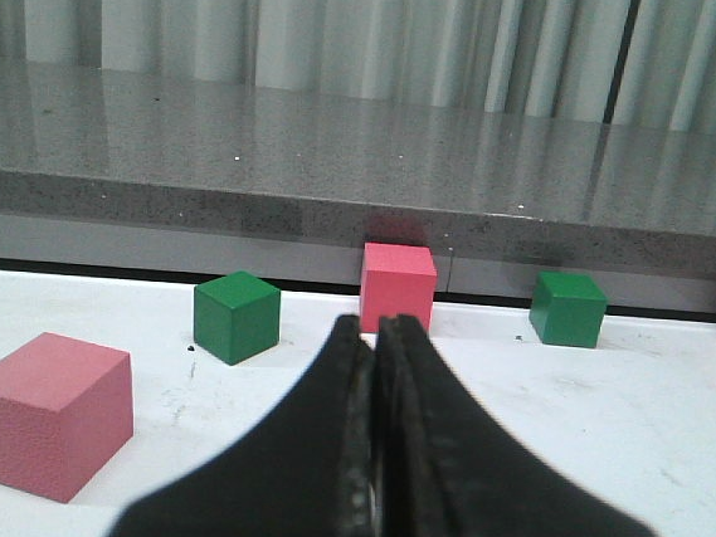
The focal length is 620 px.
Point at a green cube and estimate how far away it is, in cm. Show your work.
Location: (235, 325)
Edges: (237, 272), (237, 362)
Apparent size = 362 - 272 = 90 px
True size ≈ 7.1 cm
Distance from the camera = focal length × true size / apparent size = 620 × 7.1 / 90 = 48.9 cm
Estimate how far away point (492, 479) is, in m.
0.067
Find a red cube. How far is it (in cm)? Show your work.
Location: (398, 283)
Edges: (362, 286), (435, 291)
Apparent size = √((435 - 362)² + (291 - 286)²) = 73 px
True size ≈ 6.1 cm
Distance from the camera = focal length × true size / apparent size = 620 × 6.1 / 73 = 51.8 cm
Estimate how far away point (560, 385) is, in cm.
48.4
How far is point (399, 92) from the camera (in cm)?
119.4
